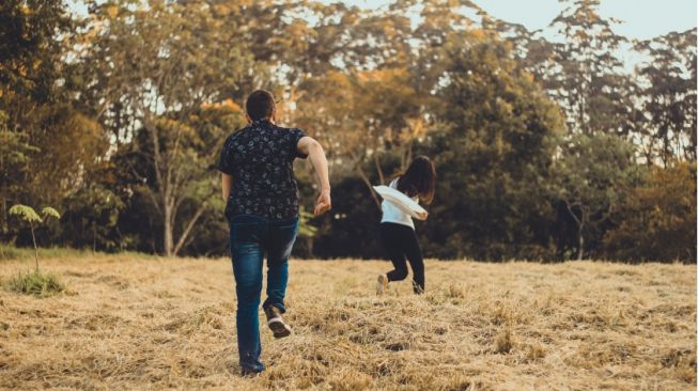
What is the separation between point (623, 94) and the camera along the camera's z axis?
30.4 metres

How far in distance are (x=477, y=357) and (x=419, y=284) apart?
273 centimetres

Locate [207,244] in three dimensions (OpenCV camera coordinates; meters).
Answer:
(-4.81, 1.66, 25.72)

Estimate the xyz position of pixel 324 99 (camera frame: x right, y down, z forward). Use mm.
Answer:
(-923, -3590, 28281)

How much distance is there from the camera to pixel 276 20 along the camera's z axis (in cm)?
2995

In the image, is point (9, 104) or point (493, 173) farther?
point (493, 173)

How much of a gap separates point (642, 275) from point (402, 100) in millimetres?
16502

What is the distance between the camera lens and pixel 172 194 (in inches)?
902

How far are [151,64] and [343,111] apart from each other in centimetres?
848

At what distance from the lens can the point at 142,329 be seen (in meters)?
7.55

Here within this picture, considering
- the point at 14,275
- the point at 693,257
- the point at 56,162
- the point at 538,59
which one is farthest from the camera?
the point at 538,59

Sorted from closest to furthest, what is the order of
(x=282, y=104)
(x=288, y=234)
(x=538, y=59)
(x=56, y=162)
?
(x=288, y=234), (x=56, y=162), (x=282, y=104), (x=538, y=59)

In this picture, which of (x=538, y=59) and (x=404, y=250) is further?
(x=538, y=59)

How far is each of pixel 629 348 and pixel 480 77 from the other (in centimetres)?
2189

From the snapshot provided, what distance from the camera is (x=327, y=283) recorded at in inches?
491

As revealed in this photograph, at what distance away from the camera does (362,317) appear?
6.64 m

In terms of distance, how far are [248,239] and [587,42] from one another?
2783 cm

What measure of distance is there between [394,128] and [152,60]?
1065cm

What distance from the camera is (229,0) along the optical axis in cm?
2742

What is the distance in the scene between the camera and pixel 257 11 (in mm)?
29766

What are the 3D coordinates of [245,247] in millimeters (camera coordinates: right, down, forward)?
(-728, 364, 5289)

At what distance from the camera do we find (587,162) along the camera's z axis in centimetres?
2492

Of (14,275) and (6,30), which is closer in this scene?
(14,275)
